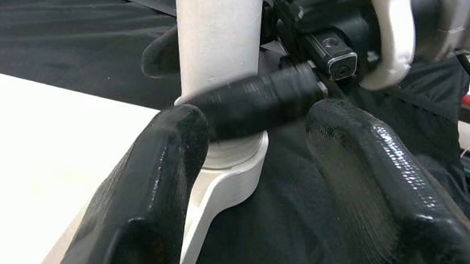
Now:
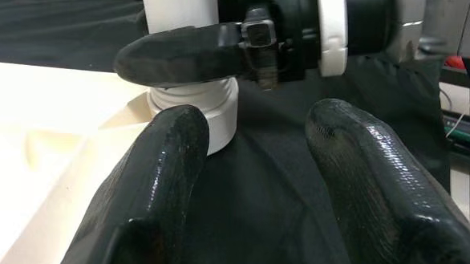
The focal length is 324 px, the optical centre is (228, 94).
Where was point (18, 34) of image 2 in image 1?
[35, 39]
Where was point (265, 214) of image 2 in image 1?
[281, 255]
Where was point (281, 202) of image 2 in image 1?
[298, 243]
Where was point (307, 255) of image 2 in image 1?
out of view
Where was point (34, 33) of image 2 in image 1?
[52, 38]
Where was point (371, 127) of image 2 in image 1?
on the gripper
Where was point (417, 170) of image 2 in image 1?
on the gripper
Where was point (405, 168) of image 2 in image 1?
on the gripper
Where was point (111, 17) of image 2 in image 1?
[130, 29]
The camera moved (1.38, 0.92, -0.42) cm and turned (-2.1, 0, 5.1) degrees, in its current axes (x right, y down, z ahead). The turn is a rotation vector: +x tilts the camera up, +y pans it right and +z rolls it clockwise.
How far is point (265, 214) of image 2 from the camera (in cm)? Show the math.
In image 1: (281, 255)
Lens distortion: small
With the camera's turn undone = (281, 255) rotated by (2.1, 0, -5.1) degrees = (293, 235)
Shift in x = 293 − 265 = 28 px
Pixels from centre = 293 − 228 = 65 px
Depth = (focal length × move right − pixels from centre × move ahead) / shift = (324 × 1.38 − 65 × (-0.42)) / 28 = (447.12 − (-27.3)) / 28 = 474.42 / 28 = 16.9 cm
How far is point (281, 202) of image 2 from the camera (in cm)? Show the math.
In image 1: (298, 243)
Lens distortion: small
With the camera's turn undone = (298, 243) rotated by (2.1, 0, -5.1) degrees = (309, 222)
Shift in x = 309 − 281 = 28 px
Pixels from centre = 309 − 228 = 81 px
Depth = (focal length × move right − pixels from centre × move ahead) / shift = (324 × 1.38 − 81 × (-0.42)) / 28 = (447.12 − (-34.02)) / 28 = 481.14 / 28 = 17.2 cm
